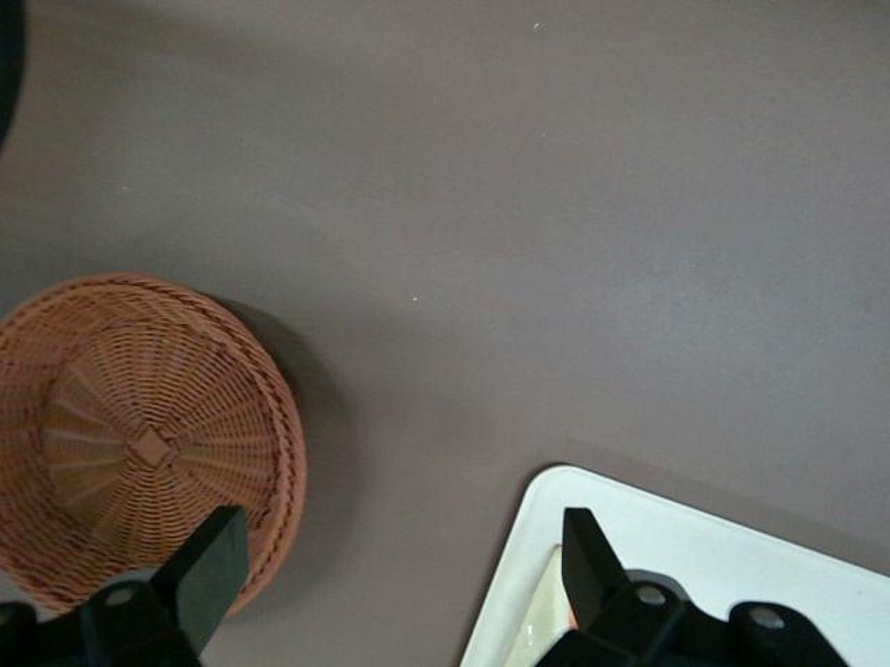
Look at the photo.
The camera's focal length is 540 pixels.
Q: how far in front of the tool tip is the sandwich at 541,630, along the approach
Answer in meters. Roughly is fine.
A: Approx. 0.25 meters
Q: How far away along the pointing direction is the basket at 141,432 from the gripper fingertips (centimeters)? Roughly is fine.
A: Approx. 28 centimeters
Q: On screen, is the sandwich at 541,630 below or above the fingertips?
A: Below
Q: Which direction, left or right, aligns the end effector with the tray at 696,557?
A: Right
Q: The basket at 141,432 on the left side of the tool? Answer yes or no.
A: Yes
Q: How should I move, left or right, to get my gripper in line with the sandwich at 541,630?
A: Right
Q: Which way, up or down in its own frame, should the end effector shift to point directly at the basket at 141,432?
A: Down
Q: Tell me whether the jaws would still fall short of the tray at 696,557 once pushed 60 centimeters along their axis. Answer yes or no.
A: No
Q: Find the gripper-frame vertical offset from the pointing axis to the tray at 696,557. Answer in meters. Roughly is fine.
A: Down: 0.17 meters
